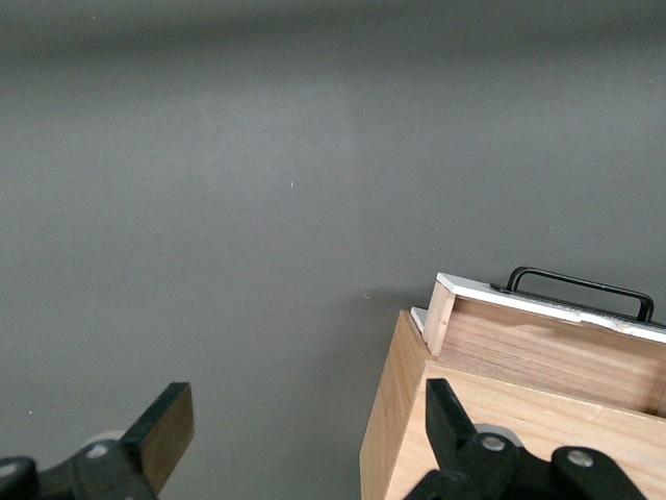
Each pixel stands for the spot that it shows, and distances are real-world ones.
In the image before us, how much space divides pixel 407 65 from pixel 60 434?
0.806 meters

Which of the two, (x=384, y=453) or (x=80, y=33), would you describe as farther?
(x=80, y=33)

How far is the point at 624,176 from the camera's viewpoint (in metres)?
0.584

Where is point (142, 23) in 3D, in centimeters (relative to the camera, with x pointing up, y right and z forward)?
(33.2, -27.9, 57.5)

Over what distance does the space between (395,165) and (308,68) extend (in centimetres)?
18.7

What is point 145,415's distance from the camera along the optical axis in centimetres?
12.7

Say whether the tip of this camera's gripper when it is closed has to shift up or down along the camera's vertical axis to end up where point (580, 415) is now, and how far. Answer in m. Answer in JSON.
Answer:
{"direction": "down", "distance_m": 0.104}

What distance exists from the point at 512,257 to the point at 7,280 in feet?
2.581

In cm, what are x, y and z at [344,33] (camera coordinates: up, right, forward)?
(31.3, 1.2, 56.8)

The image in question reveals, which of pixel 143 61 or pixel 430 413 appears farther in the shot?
pixel 143 61

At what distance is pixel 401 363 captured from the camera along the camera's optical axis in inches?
20.77

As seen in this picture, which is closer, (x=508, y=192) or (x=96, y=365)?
(x=508, y=192)

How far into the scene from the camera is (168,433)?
130mm

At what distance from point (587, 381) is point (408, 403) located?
0.243 metres

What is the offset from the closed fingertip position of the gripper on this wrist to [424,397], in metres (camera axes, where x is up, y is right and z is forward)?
(-0.087, 0.102, 0.256)

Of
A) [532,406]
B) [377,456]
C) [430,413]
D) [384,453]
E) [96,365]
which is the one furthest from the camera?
[96,365]

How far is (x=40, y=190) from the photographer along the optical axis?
611mm

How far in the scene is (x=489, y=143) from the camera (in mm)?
583

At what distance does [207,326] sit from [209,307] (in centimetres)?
3.1

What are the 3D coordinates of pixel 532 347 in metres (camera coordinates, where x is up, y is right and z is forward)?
(-0.115, 0.243, 0.498)

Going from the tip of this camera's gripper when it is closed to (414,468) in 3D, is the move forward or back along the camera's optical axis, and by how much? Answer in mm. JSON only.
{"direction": "forward", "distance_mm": 265}

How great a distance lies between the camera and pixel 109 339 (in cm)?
64.1

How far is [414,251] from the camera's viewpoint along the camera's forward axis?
60.8cm

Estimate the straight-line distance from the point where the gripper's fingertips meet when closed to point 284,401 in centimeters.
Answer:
51.9

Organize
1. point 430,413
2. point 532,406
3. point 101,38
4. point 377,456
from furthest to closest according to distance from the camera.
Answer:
point 101,38 > point 377,456 > point 532,406 > point 430,413

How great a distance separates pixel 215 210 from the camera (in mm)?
608

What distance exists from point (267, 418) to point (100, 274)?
1.147 feet
